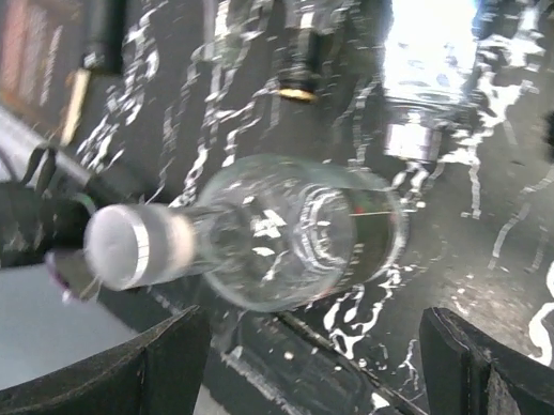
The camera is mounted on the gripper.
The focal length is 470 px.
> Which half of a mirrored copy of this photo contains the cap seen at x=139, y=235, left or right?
right
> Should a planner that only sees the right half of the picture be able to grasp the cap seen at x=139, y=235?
no
